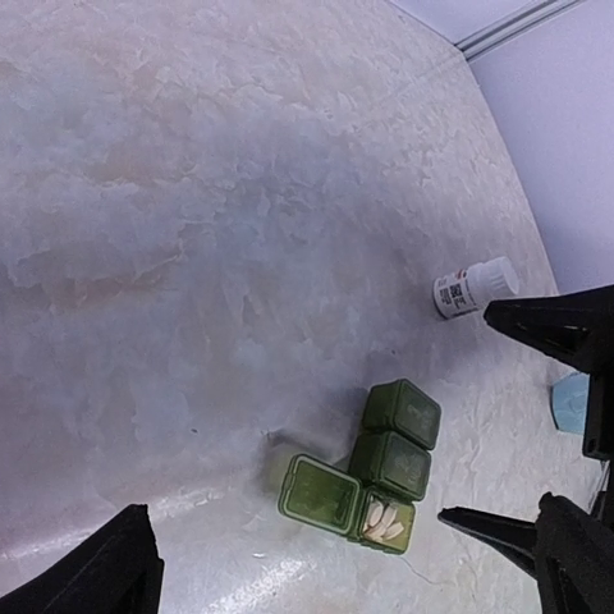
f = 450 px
Q1. If the white pill bottle at 464,291 tows the lid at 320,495 behind it, which way is the pair heading in the image, right or left?
Options: left | right
A1. right

Q2. Would the white pill bottle at 464,291 survive a crop that discards the left half of the image?
Options: no | yes
A2. yes

Q3. Would the lid need a longer hook than the white pill bottle at 464,291 to pull it in to the camera?
Options: no | yes
A3. no

Q4. Reading the picture as a north-up map, is the lid further south than the white pill bottle at 464,291?
Options: no | yes
A4. yes

Q5. Starting at the camera, which would the arm touch after the longer straight move, the white pill bottle at 464,291 or the lid?
Options: the white pill bottle | the lid
A5. the white pill bottle

